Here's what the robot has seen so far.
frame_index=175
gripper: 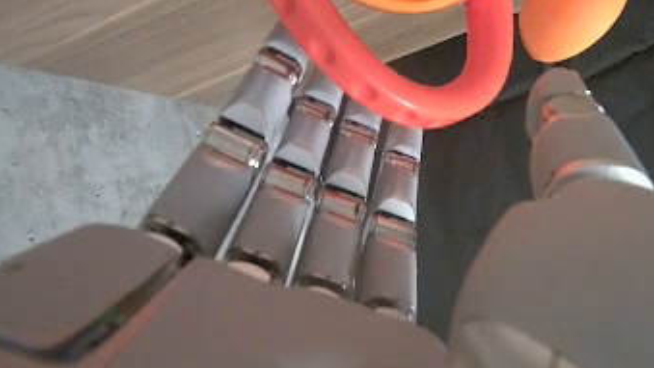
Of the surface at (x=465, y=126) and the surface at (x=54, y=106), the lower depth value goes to the surface at (x=54, y=106).
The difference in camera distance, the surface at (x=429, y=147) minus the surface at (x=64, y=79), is 22 centimeters.
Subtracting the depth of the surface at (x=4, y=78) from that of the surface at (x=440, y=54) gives 24 centimeters.
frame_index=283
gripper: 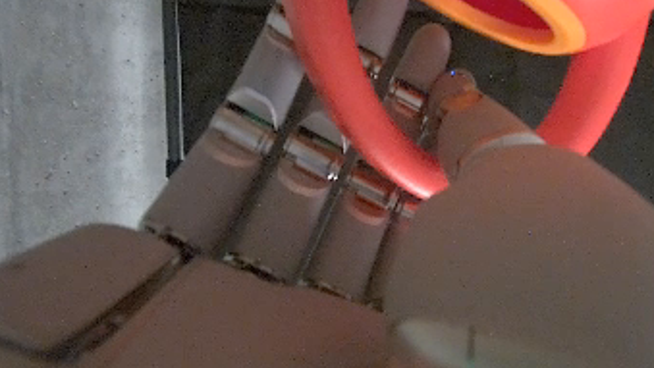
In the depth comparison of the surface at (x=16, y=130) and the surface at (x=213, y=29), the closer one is the surface at (x=16, y=130).
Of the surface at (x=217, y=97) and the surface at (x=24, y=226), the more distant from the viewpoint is the surface at (x=217, y=97).
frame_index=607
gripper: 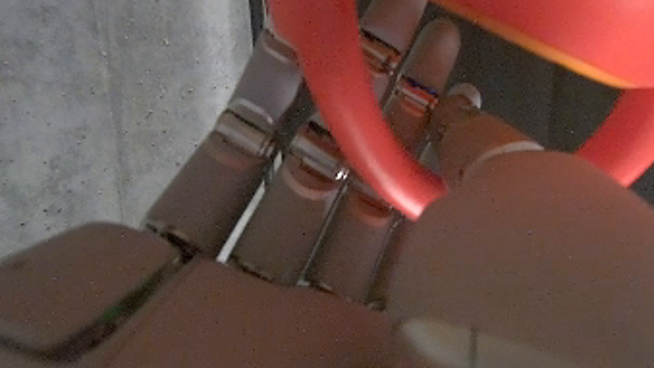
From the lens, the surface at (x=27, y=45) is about 38 centimeters away.
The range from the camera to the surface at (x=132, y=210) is 49 centimeters.
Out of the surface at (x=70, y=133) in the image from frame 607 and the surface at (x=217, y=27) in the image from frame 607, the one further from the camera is the surface at (x=217, y=27) in the image from frame 607.
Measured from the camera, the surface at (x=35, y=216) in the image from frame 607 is 40 centimeters away.
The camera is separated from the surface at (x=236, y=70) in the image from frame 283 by 60 centimeters.
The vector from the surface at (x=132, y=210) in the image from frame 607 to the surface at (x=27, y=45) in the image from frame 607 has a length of 17 centimeters.
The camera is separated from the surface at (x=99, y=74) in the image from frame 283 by 56 centimeters.
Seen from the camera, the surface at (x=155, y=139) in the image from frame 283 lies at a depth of 67 centimeters.
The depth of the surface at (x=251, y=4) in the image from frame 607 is 60 centimeters.
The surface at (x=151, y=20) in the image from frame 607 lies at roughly 49 centimeters from the camera.
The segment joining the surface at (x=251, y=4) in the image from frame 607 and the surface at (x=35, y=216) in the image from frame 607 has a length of 35 centimeters.
